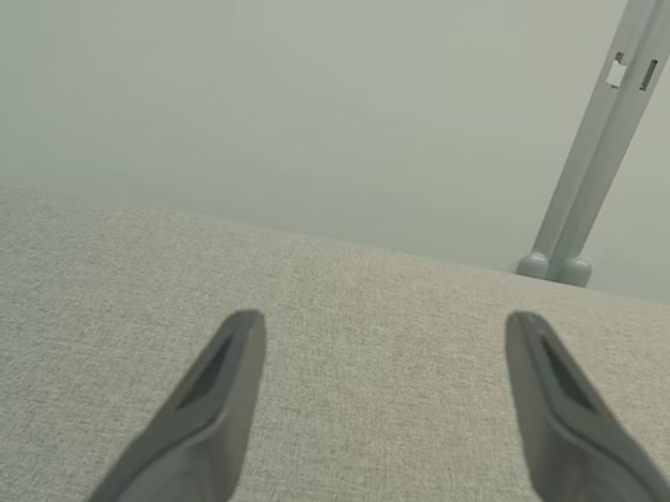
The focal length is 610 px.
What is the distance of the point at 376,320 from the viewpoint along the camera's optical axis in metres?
0.338

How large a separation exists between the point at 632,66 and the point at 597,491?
0.634m

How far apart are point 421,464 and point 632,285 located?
0.592 meters

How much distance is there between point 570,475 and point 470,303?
30.2 centimetres

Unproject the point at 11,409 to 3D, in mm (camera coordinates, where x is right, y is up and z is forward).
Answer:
(-129, -64, 243)

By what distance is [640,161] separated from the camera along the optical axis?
2.158ft

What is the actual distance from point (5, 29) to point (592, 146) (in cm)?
59.8

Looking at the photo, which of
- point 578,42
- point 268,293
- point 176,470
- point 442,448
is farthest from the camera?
point 578,42

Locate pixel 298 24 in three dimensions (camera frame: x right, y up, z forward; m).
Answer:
(-0.033, 0.215, 0.595)

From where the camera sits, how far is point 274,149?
656 millimetres

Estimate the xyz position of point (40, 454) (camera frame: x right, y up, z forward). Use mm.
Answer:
(-110, -76, 226)

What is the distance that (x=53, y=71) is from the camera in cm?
62.1

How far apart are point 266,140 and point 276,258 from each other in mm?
294

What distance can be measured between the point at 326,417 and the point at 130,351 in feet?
0.318

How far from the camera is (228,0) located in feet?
1.927

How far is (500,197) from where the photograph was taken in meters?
0.679

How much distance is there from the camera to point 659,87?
61.9 cm

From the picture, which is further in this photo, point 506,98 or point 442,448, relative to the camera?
point 506,98

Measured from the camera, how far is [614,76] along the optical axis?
0.610 meters

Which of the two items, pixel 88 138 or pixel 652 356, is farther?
pixel 88 138

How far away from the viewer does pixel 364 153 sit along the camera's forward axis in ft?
2.156

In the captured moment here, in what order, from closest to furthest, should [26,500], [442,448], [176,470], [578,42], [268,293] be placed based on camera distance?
[176,470], [26,500], [442,448], [268,293], [578,42]

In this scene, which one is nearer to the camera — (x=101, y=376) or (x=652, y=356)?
(x=101, y=376)
